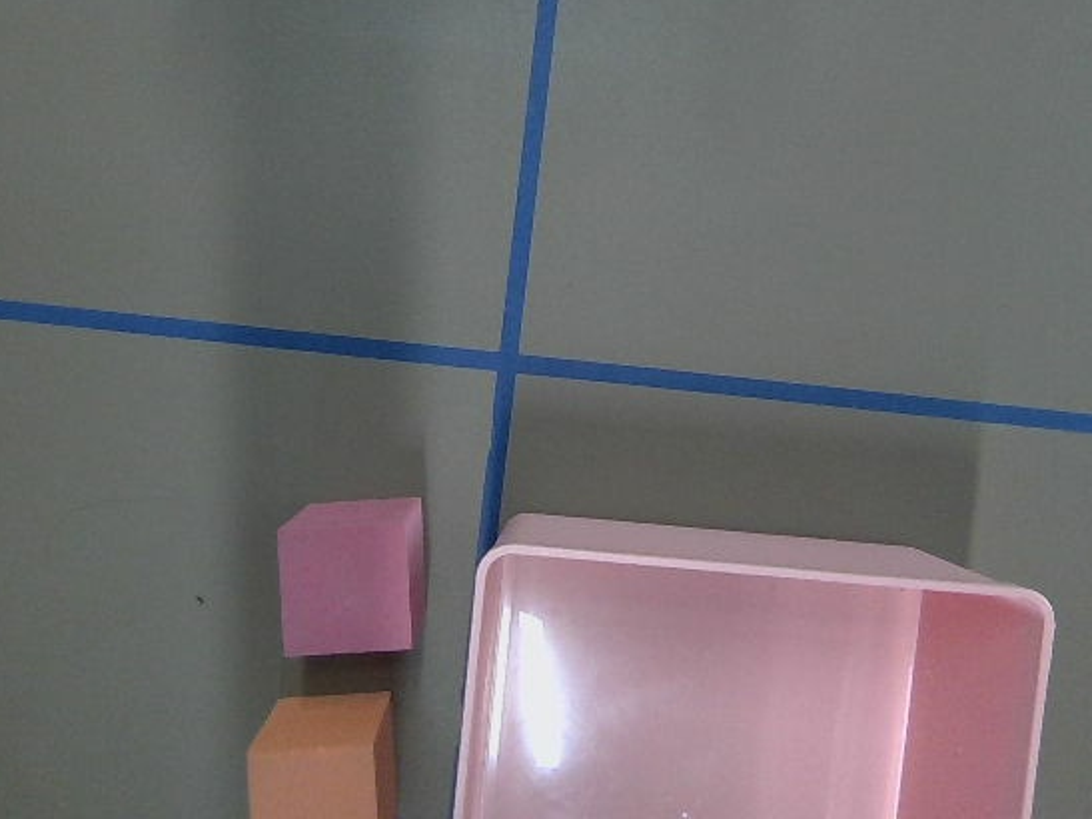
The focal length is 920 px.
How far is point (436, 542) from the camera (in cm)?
48.9
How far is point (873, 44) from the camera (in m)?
0.481
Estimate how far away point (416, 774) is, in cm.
49.4
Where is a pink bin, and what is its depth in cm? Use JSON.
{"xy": [667, 670], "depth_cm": 49.1}
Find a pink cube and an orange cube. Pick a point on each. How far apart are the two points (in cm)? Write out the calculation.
Pink cube: at (354, 584), depth ≈ 42.6 cm
Orange cube: at (322, 754), depth ≈ 42.7 cm
Difference in the image plane ≈ 8.1 cm
Depth difference = 42.7 − 42.6 = 0.1 cm
Straight-line distance = √(difference in the image plane² + depth difference²) = √(8.1² + 0.1²) = 8.1 cm
